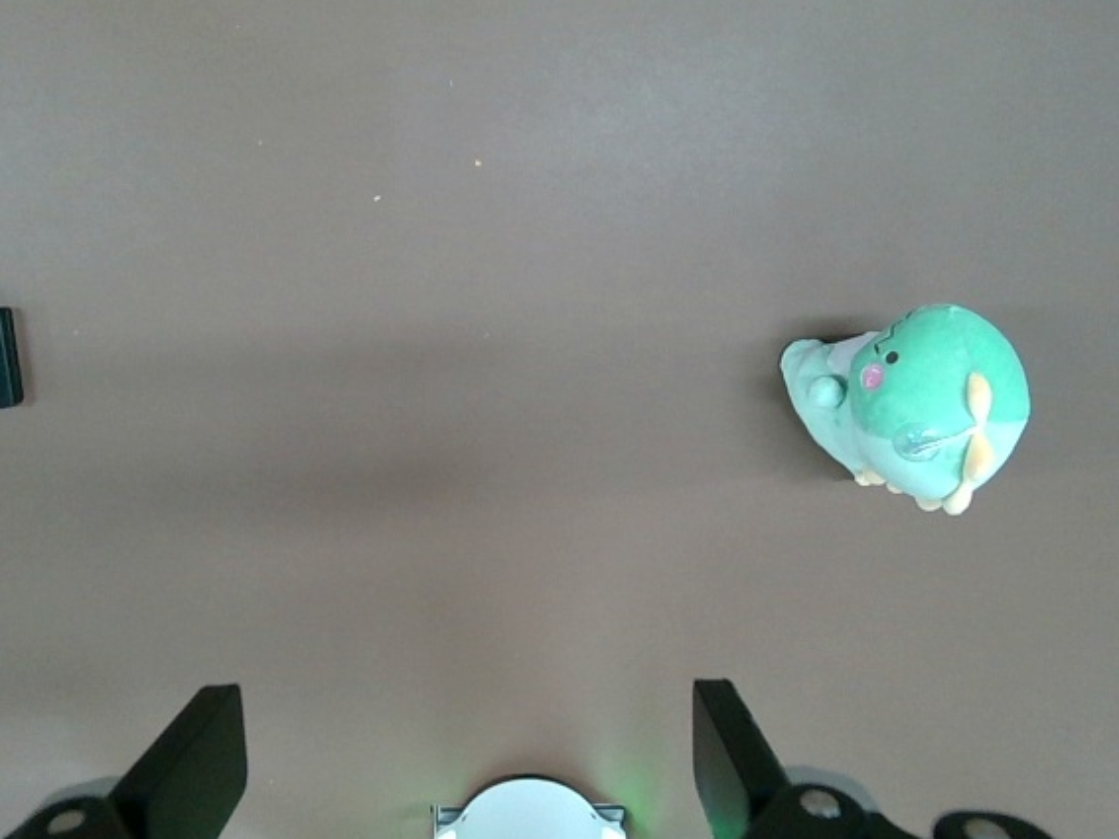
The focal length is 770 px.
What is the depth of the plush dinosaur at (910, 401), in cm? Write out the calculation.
True size ≈ 12.3 cm
Endpoints: (890, 326), (940, 509)
Size in pixels = √((940 - 890)² + (509 - 326)²) = 190 px
Depth = focal length · true size / size in pixels = 770 · 12.3 / 190 = 49.8 cm
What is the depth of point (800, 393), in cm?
58.1
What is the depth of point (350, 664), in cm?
70.7
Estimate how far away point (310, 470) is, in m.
0.658
